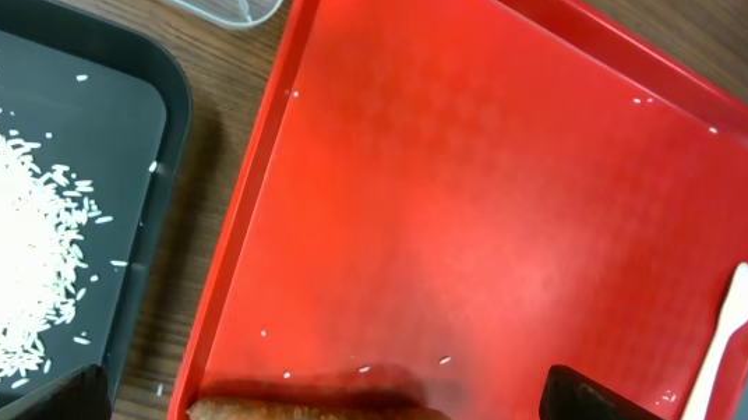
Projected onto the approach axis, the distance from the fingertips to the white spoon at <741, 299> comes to 206mm.
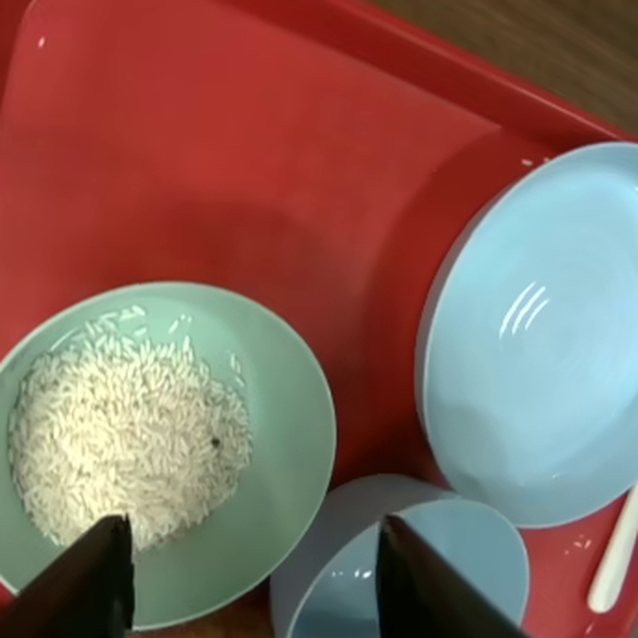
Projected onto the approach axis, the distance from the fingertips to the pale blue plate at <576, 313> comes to 201mm.
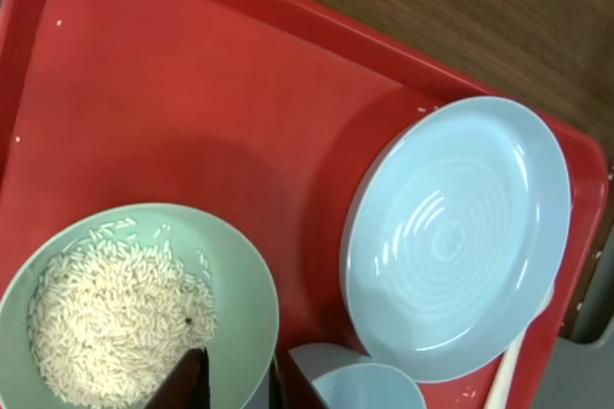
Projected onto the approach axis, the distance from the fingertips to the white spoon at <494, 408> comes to 180mm.
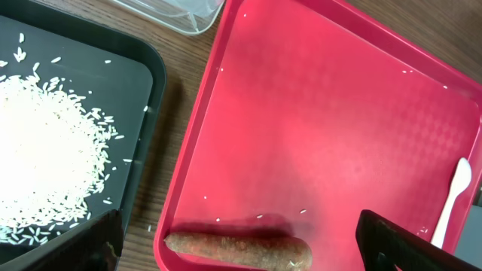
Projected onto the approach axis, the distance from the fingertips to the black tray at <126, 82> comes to 124mm.
